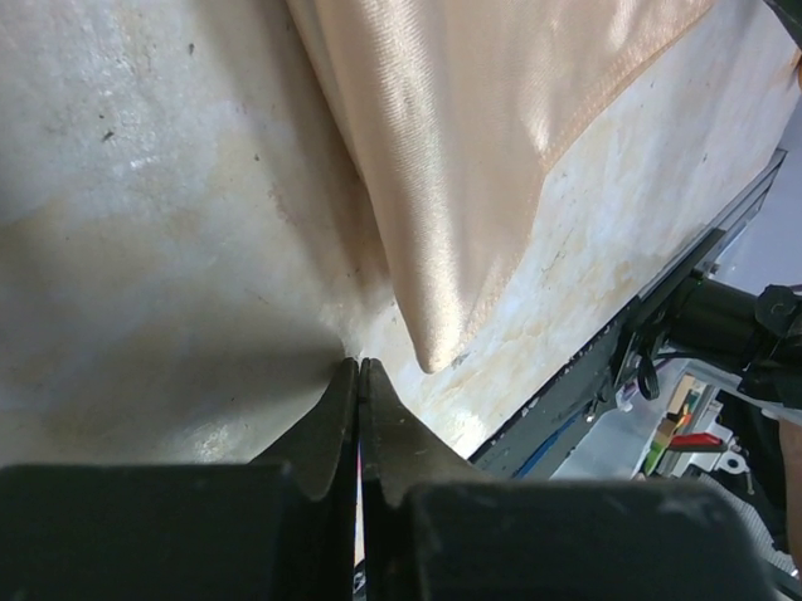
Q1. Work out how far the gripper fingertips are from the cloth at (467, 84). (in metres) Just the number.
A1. 0.078

